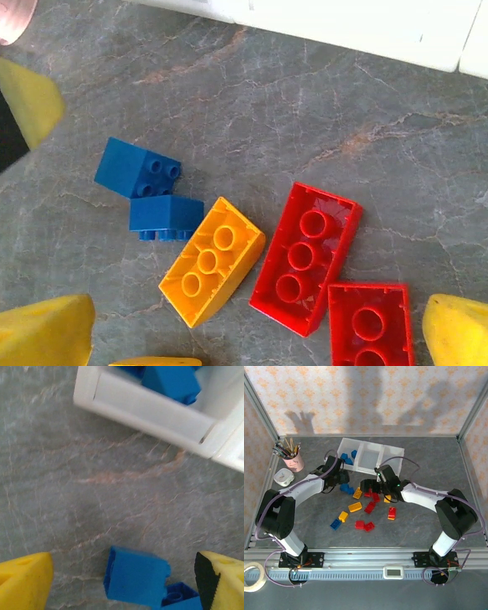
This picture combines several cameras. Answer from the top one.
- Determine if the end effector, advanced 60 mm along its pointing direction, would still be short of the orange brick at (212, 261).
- Yes.
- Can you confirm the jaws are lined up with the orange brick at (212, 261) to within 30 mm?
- No.
